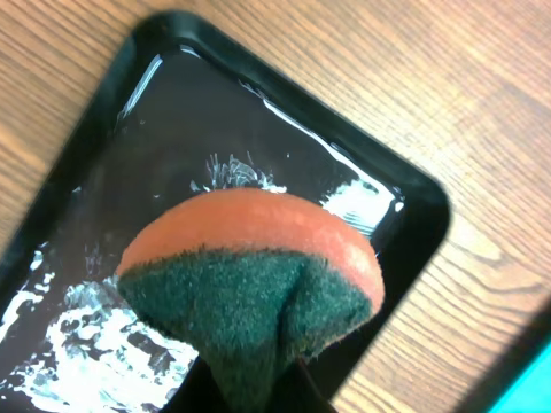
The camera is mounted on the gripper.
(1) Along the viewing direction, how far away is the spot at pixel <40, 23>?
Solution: Approximately 188 mm.
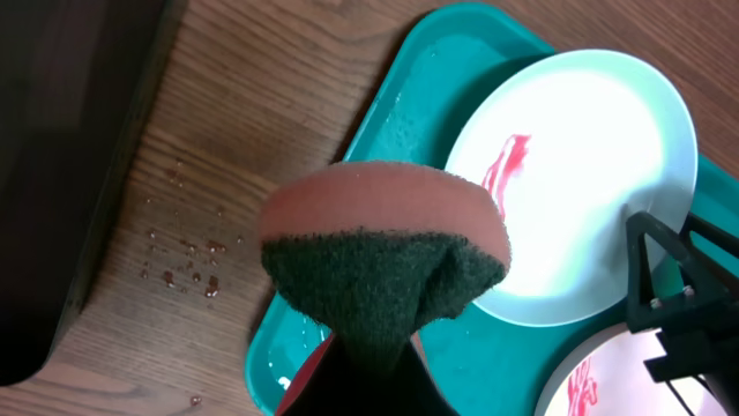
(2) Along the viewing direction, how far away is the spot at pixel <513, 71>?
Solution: Approximately 252 mm.
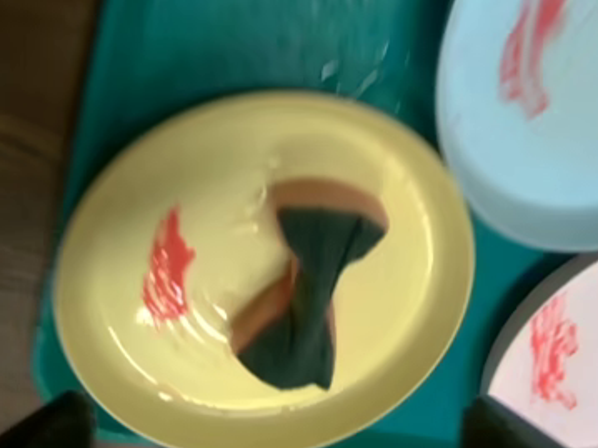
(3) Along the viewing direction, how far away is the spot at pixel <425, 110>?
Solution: Approximately 242 mm.
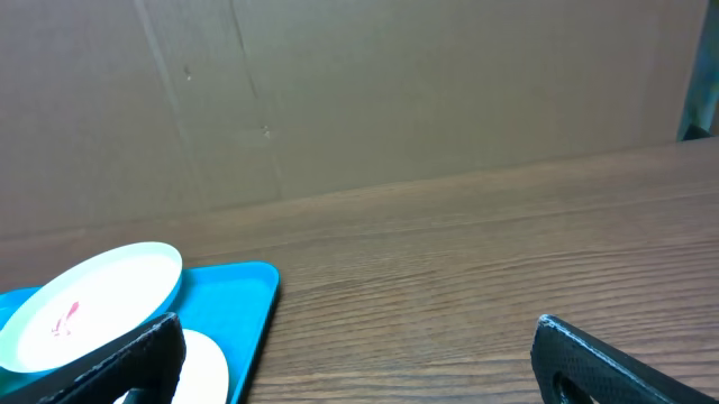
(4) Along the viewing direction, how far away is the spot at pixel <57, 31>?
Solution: Approximately 554 mm.
